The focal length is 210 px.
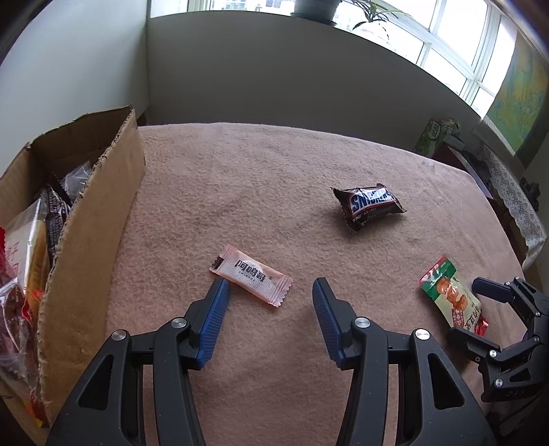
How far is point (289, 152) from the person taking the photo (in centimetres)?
21.3

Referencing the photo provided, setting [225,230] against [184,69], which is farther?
[184,69]

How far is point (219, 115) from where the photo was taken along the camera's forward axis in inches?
24.41

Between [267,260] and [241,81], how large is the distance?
0.621 meters

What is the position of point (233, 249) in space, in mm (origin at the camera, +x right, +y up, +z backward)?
(-24, -14, -136)

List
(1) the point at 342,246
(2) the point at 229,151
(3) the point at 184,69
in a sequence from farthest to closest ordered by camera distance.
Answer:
(3) the point at 184,69
(2) the point at 229,151
(1) the point at 342,246

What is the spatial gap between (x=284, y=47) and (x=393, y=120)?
512 mm

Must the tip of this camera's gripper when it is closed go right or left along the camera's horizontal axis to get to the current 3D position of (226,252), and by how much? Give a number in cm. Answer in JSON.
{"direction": "left", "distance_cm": 2.8}

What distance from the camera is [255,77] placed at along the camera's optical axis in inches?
20.73

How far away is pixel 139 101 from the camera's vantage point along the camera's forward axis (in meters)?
0.459

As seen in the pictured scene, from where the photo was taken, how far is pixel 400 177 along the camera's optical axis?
0.234 meters

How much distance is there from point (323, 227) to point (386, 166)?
6.25 inches

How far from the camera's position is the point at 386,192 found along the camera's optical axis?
17.7cm

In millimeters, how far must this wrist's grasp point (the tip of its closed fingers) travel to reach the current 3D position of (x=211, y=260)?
40

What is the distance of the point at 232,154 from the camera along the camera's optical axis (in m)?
0.198

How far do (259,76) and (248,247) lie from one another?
0.612 m

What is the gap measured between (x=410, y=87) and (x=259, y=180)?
2.666ft

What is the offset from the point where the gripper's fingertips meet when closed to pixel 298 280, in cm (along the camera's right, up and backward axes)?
(1.8, 0.1, -0.3)

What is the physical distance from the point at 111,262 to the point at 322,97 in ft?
2.386

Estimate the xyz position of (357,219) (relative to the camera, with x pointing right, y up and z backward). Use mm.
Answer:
(70, 7, -160)

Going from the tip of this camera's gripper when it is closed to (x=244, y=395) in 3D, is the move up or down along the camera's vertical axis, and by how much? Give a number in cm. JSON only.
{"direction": "down", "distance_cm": 5.3}

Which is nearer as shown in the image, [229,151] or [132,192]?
[132,192]

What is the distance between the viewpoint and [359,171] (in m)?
0.218

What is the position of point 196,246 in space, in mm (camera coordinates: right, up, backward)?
(-49, -12, -135)

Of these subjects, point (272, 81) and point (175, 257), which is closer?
point (175, 257)

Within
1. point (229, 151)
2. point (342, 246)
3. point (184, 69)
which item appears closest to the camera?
point (342, 246)

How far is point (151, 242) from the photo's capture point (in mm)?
130
